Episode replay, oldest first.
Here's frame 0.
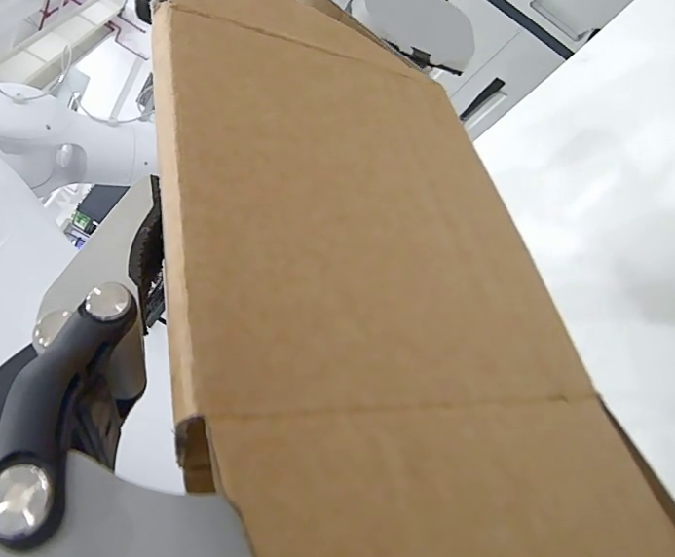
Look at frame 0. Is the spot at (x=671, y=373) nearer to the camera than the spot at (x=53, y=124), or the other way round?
The spot at (x=671, y=373)
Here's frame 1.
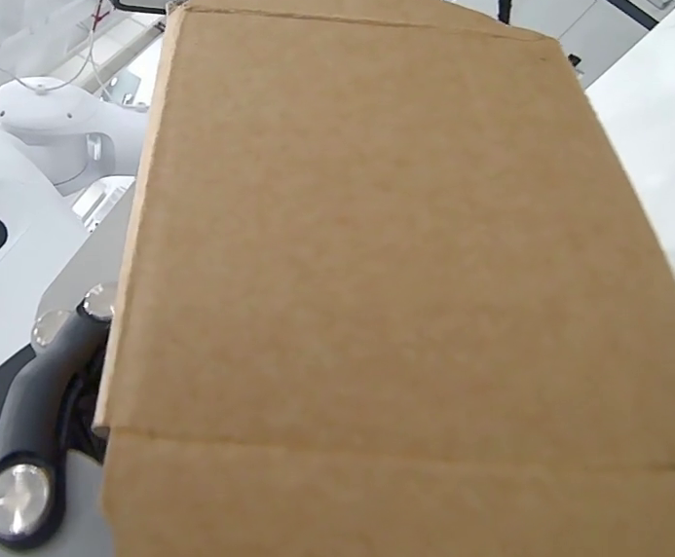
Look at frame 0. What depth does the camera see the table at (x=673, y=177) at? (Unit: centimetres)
46.1 cm
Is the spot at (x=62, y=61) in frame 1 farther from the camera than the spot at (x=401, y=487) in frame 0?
Yes
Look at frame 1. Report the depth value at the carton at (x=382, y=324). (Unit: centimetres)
7.0 cm
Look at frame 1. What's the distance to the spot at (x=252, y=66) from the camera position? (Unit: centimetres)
8.5 cm
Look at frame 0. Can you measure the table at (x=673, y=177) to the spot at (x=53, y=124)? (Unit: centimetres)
62.2 cm
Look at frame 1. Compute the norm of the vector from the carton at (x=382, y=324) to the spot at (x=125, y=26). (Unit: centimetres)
761.9 cm
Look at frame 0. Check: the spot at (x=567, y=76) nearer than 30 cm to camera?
No
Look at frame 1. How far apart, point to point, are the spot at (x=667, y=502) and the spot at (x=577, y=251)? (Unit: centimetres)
3.4 cm
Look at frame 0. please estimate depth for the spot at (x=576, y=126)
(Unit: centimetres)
57.9 cm
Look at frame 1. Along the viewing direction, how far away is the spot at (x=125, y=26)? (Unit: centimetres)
598.4 cm
